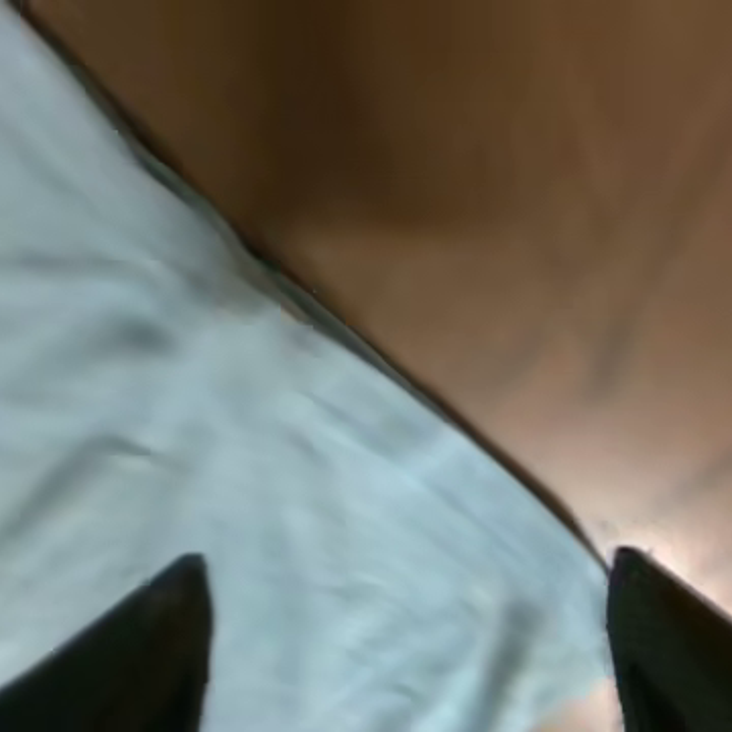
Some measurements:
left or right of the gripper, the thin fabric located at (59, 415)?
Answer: That's left.
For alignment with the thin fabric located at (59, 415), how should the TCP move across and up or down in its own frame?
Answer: It's 100 millimeters to the left and 21 millimeters down in the gripper's frame.
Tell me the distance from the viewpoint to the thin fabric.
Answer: I'd say 189 millimeters.
